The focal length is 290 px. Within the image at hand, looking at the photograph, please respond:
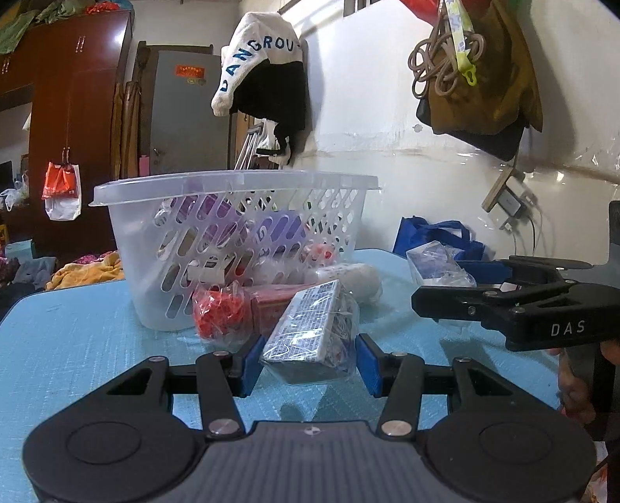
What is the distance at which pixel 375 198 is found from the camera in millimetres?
1040

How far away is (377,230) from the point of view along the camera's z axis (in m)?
1.047

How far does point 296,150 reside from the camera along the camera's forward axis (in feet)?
4.935

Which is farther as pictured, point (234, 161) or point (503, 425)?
point (234, 161)

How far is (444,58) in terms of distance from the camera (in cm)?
46.3

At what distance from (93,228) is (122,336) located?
2296 millimetres

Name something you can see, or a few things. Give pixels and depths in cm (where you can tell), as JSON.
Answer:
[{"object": "white roll", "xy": [349, 276]}, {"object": "white basket", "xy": [231, 247], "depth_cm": 23.6}, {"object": "blue table", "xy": [75, 341], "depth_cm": 18.9}, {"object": "wrapped printed box", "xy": [310, 335]}]

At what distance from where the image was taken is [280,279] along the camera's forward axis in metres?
0.276

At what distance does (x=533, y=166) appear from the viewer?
0.531 m

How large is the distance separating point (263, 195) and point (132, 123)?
8.847ft

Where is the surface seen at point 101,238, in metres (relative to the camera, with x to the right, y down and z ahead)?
(-1.679, -0.137, 1.919)

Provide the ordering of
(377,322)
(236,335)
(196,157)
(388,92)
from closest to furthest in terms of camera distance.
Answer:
1. (236,335)
2. (377,322)
3. (388,92)
4. (196,157)

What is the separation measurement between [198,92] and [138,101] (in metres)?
0.583

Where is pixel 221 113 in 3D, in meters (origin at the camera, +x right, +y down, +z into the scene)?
(-0.391, -0.628, 1.168)

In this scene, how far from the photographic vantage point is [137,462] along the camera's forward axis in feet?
0.128

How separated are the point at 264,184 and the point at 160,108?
2.674m

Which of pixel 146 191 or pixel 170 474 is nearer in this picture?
pixel 170 474

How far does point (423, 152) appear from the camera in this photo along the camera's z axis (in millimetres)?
827
